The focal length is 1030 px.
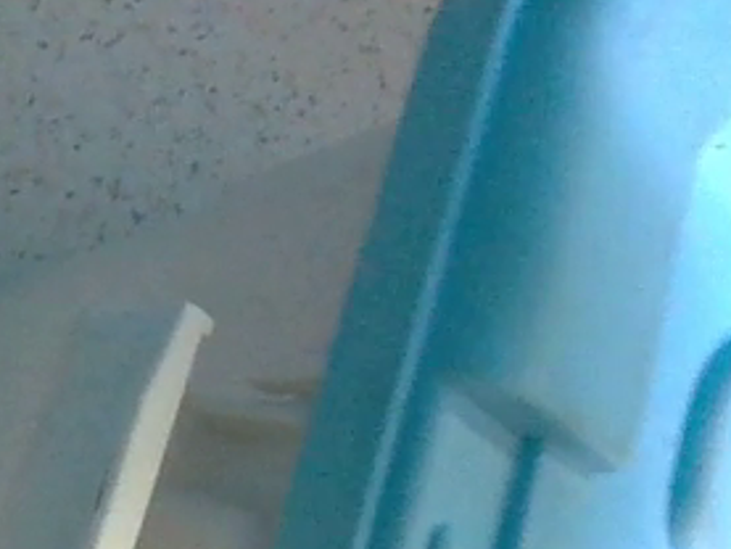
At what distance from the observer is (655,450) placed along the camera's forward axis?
11.6 centimetres

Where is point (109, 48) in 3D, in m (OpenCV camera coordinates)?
(-0.068, -0.059, 0.280)

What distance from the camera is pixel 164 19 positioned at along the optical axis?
29.4 cm

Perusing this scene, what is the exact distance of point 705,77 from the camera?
0.122 meters

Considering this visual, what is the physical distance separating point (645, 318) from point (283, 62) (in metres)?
0.232

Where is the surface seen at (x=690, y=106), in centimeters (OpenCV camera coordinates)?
(3.6, -1.8, 11.9)

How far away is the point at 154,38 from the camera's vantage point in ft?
0.956

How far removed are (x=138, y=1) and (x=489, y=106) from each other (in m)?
0.207

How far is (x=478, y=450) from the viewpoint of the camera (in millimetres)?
95

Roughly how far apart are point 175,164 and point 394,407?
0.213 metres

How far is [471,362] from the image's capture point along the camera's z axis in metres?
0.094

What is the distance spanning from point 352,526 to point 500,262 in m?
0.029

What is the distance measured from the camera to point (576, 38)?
4.30 inches

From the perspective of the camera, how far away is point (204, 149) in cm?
30.1

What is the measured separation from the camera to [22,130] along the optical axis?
10.13 inches

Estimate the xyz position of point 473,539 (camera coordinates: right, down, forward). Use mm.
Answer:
(10, 25, 94)

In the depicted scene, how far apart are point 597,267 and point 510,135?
1.6 cm

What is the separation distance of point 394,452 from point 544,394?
17mm
